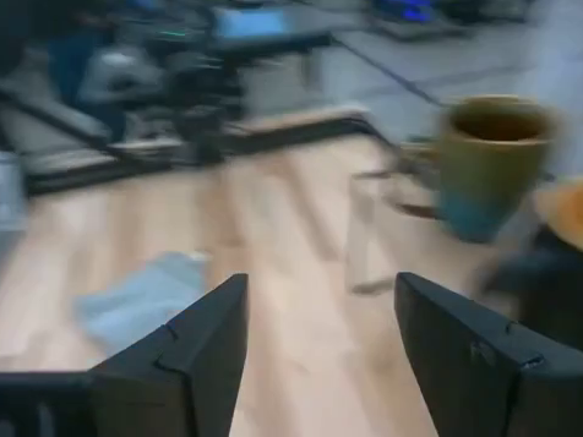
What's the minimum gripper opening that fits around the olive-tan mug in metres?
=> 0.08 metres.
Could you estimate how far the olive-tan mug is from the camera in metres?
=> 0.30 metres.
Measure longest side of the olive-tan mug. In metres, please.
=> 0.13 metres.
